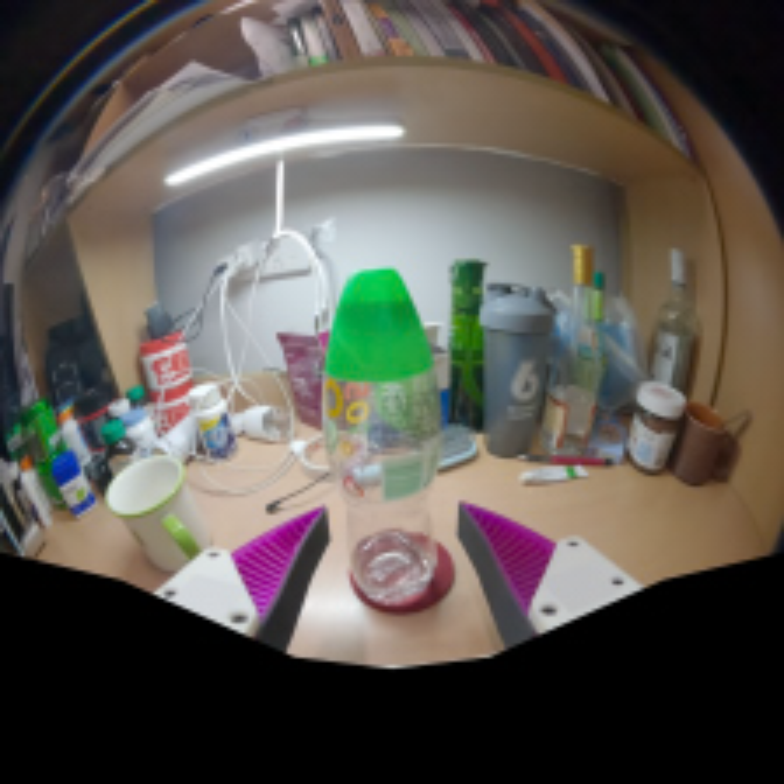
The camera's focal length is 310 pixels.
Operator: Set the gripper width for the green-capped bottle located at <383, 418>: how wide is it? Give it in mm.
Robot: Roughly 55 millimeters.
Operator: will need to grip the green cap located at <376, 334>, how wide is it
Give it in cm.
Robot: Best guess: 4 centimeters.
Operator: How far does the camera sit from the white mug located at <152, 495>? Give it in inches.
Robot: Looks like 9 inches.
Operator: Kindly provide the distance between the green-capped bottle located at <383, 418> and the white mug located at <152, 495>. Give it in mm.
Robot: Around 295 millimeters.
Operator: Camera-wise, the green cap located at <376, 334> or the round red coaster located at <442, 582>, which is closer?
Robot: Pretty sure it's the green cap.
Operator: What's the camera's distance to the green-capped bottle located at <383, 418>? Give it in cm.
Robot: 14 centimeters from the camera.
